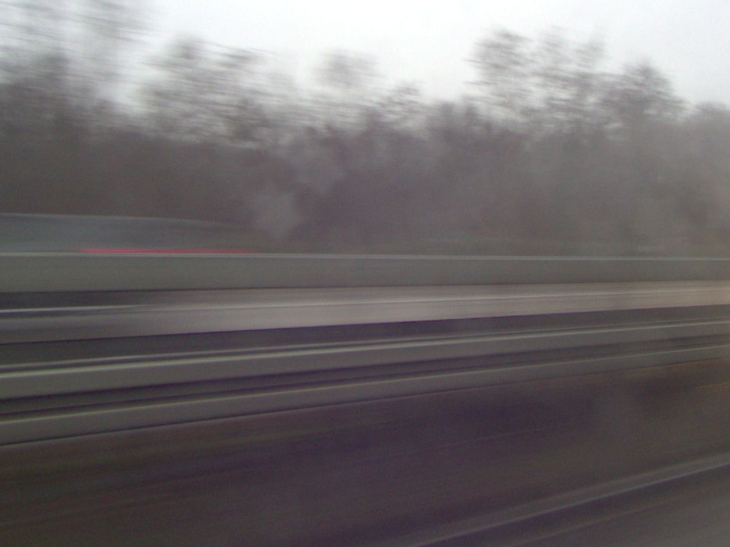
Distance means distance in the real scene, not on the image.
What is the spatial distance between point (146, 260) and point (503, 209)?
2644mm

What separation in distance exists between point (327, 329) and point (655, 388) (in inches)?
106

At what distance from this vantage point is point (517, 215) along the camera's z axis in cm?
502

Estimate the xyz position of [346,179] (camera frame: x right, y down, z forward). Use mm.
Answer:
(-1148, -5743, 41452)

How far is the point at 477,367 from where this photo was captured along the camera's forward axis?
14.1ft

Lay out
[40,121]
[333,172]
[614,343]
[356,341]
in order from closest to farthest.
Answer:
[356,341] → [614,343] → [40,121] → [333,172]

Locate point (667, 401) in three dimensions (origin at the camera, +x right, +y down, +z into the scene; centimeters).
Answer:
(236, 96, 520)

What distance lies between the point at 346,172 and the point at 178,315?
37.9 metres

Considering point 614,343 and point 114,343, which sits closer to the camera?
point 114,343

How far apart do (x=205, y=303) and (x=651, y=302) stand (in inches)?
153

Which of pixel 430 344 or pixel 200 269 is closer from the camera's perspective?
pixel 200 269

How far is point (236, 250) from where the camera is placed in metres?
3.69

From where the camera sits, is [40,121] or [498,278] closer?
[498,278]

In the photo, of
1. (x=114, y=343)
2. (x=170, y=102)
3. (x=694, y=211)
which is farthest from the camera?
(x=170, y=102)

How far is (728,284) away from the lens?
651 centimetres

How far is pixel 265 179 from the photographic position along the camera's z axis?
35184 mm

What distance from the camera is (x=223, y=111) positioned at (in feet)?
111

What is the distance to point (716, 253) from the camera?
19.4ft

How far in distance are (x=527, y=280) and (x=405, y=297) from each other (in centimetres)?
89

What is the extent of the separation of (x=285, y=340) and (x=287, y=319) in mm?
276

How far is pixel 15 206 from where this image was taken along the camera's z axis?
3.16m

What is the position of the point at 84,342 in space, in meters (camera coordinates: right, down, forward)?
(-1.57, 0.37, 3.74)

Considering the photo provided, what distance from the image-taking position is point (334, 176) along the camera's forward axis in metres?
42.1
